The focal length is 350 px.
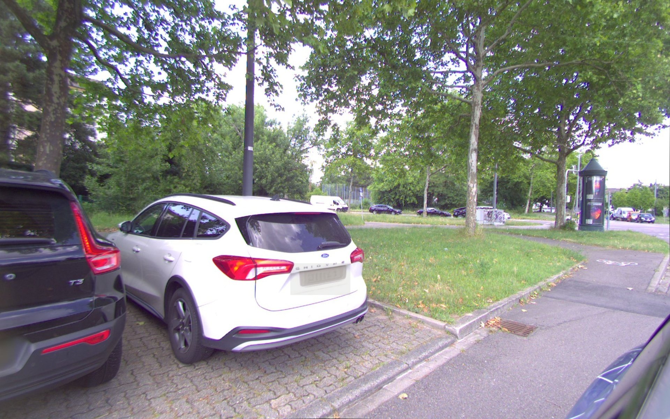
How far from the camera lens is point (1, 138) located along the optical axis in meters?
20.5

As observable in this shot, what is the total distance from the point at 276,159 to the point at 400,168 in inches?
602

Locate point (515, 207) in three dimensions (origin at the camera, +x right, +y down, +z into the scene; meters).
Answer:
(35.45, 0.33, 66.25)

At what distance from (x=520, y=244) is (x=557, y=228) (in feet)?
40.0

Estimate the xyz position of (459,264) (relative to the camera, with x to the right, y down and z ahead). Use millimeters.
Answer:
(2764, 1210, 7456)

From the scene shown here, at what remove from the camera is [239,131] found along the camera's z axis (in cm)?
2857

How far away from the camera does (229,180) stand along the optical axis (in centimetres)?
2437

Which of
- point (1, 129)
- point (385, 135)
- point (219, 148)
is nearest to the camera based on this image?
point (1, 129)

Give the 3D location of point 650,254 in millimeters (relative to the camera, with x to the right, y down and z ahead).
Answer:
(9987, 1465, 10820)

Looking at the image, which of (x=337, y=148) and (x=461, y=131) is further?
(x=337, y=148)

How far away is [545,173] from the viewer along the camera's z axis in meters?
53.3

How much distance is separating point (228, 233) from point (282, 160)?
76.2 ft

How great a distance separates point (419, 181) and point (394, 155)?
33109 mm

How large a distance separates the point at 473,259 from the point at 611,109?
10.3m

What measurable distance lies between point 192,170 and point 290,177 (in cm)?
780

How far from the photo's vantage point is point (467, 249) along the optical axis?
31.6ft

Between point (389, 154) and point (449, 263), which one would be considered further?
point (389, 154)

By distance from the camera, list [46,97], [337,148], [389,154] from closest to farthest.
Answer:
[46,97]
[389,154]
[337,148]

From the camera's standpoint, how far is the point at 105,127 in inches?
534

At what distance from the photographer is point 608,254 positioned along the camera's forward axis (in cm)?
1083

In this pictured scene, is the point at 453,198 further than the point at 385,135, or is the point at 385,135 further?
the point at 453,198

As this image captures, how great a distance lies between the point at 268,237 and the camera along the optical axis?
285cm

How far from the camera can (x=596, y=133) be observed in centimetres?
2186
